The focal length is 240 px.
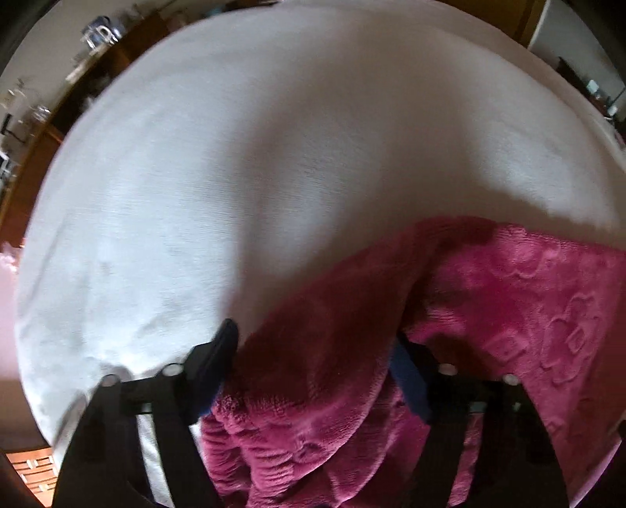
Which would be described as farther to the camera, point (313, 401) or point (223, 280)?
point (223, 280)

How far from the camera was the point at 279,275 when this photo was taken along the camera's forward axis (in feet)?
0.390

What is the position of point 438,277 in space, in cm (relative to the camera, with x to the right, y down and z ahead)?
(6.0, 0.9, 10.0)

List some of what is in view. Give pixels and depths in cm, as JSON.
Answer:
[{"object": "white sheet", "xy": [234, 156], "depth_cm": 11.5}, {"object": "pants", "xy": [313, 351], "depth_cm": 8.4}]

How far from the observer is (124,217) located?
0.123 metres

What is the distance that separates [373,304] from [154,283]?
12.8 centimetres

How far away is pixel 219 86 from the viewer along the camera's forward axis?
120 millimetres

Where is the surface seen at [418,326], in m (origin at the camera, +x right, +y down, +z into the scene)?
(0.051, 0.032, 0.101)

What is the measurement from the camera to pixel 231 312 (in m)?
0.125

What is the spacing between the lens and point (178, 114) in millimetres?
120

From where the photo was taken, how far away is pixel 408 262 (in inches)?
3.69

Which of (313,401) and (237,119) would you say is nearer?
(313,401)

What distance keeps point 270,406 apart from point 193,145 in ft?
0.454

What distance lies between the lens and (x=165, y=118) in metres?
0.120

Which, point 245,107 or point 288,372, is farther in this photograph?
point 245,107

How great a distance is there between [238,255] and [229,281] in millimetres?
15

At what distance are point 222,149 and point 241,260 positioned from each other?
6.3cm

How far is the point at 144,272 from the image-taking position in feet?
0.413
